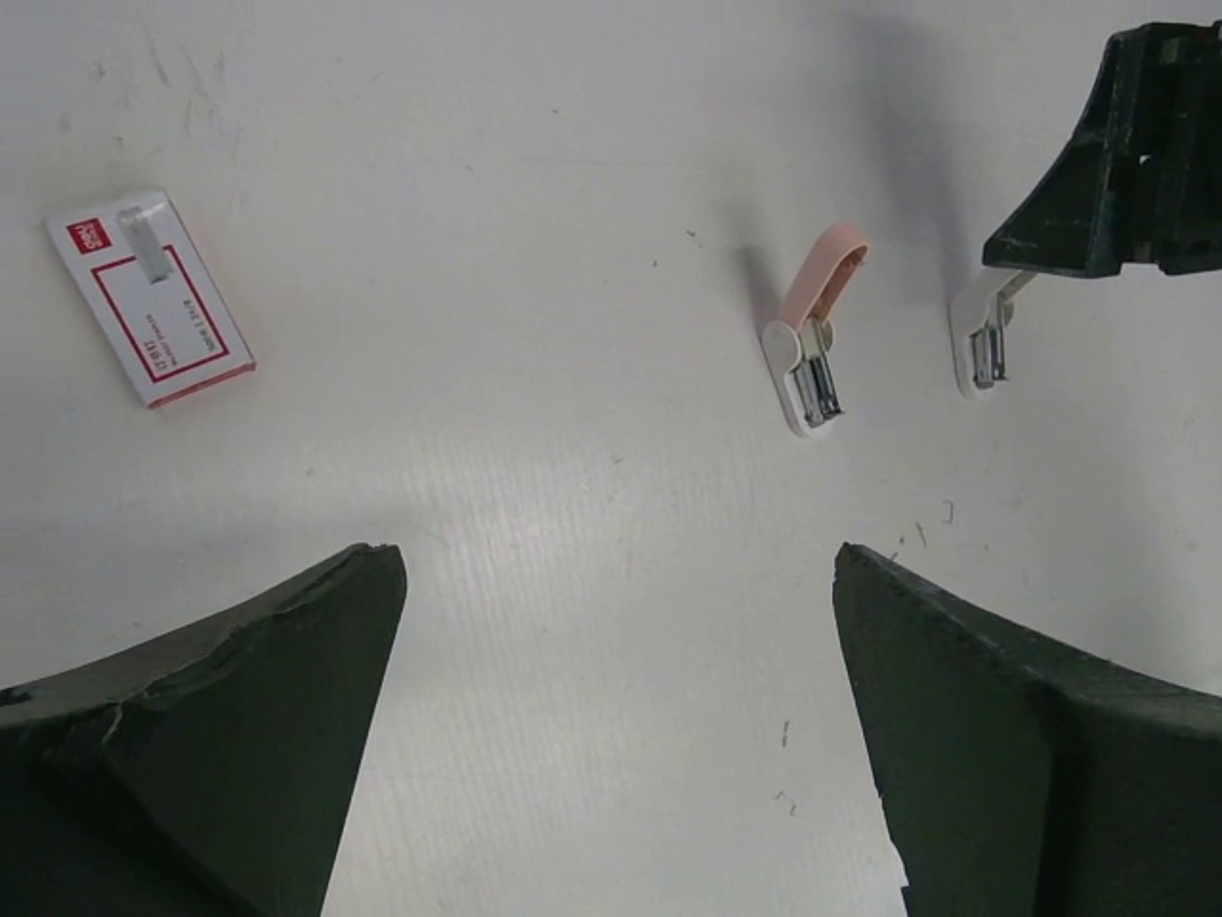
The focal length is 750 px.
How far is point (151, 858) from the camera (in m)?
0.074
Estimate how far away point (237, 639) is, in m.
0.094
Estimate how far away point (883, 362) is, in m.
0.427
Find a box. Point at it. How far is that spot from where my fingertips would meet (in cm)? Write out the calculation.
Where the fingertips would meet: pixel (612, 557), depth ≈ 14.9 cm
Box: pixel (128, 253), depth ≈ 25.5 cm
Forward = object depth - fingertip depth = 25.5 - 14.9 = 10.6 cm
Right of the fingertips ≈ -16.6 cm
Down from the fingertips ≈ -9.1 cm
Straight-line distance = √(forward² + right² + down²) = √(10.6² + (-16.6)² + (-9.1)²) = 21.7 cm
